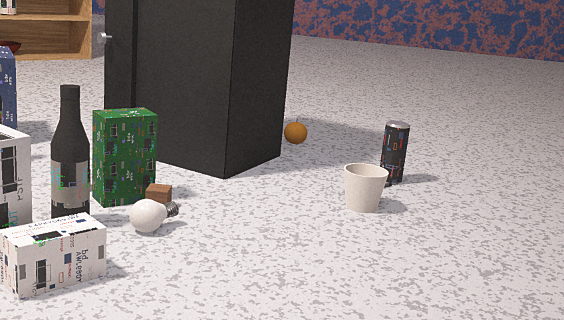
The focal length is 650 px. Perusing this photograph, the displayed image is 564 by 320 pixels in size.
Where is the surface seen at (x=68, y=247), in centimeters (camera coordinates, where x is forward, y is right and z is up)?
(86.0, -28.4, -11.6)

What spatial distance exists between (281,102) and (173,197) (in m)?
0.396

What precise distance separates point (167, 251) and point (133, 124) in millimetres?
255

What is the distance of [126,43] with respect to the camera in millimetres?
1399

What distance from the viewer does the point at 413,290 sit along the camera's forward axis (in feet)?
3.143

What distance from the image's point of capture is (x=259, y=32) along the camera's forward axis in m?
1.344

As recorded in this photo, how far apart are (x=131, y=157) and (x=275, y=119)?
43.6cm

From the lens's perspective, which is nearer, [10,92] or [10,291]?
[10,291]

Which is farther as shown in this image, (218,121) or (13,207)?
(218,121)

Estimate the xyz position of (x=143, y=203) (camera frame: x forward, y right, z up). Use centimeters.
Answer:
(104.7, -22.4, -7.0)

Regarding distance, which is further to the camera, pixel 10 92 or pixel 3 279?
pixel 10 92

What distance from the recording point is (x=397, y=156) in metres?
1.403

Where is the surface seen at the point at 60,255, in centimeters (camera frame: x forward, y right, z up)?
(85.5, -29.2, -12.5)

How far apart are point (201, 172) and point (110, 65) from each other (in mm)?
331

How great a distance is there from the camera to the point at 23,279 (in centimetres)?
82.8

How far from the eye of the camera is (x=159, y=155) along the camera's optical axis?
142.5 centimetres

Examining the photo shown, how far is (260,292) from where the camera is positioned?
0.910m

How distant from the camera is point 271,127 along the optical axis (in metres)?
1.483

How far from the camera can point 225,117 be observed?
131.8 centimetres

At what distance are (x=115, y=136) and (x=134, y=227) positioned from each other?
0.563 feet

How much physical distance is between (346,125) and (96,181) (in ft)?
3.055
